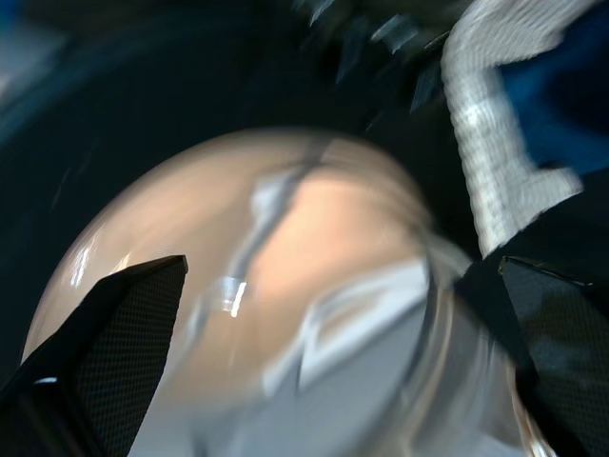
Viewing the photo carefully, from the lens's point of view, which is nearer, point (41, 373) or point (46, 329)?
point (41, 373)

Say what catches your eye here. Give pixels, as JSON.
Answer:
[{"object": "round glass door", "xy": [284, 313]}]

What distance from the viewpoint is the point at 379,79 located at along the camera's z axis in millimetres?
239

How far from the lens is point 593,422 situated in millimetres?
79

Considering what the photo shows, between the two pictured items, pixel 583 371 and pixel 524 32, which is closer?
pixel 583 371

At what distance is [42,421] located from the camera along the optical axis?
0.06 meters

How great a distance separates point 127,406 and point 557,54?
0.27 meters

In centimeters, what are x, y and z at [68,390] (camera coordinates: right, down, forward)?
(-3.7, 2.5, 5.8)

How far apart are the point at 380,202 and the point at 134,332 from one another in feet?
0.62

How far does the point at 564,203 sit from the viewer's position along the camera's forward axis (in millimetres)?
203

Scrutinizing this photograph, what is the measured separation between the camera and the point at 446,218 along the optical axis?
260 millimetres

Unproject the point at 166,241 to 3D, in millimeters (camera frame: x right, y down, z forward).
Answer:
(-73, 5, 198)

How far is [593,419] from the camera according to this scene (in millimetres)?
79

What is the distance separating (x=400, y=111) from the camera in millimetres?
245

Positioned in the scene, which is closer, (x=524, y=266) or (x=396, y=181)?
(x=524, y=266)

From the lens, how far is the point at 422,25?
0.25 m

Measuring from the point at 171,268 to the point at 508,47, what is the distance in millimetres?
255
